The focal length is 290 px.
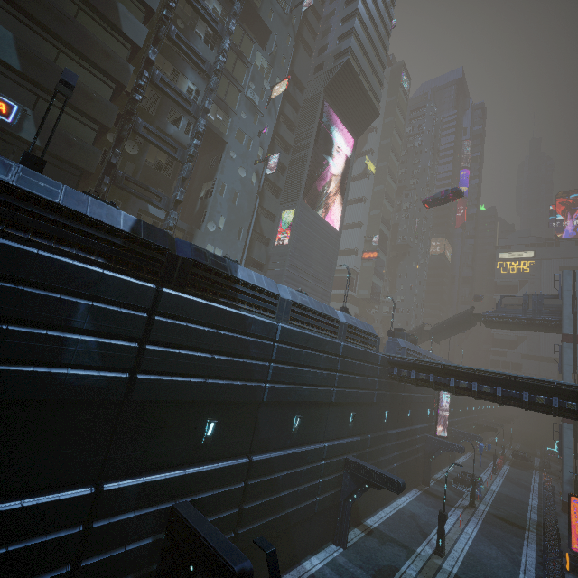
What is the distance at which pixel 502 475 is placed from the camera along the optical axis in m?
40.2

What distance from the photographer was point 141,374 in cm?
916

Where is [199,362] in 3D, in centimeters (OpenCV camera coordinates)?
(-330, 270, 1061)

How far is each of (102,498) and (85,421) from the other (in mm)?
2339

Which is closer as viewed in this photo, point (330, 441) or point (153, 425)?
point (153, 425)

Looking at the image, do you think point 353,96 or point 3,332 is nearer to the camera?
point 3,332

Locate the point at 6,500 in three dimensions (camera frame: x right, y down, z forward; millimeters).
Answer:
(-6817, 5115, 6980)

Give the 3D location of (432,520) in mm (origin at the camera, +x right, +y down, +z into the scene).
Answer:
(11454, 18536, 23125)

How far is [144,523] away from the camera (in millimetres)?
9211

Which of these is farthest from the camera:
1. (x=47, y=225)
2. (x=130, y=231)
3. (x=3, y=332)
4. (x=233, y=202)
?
(x=233, y=202)

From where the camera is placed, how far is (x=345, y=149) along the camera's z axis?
42844mm

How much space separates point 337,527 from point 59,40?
3169cm

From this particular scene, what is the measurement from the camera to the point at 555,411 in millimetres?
16859

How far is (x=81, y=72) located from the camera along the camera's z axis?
16.1m

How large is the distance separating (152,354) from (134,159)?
57.2 ft

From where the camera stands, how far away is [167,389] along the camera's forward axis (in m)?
9.73

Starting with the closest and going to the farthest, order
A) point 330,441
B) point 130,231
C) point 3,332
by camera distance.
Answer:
point 3,332
point 130,231
point 330,441

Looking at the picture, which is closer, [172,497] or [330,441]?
[172,497]

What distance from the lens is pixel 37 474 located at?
740 cm

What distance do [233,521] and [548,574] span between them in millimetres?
21720

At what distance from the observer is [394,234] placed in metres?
77.8

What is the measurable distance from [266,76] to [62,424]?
115 ft

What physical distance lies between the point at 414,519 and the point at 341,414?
12.6 metres
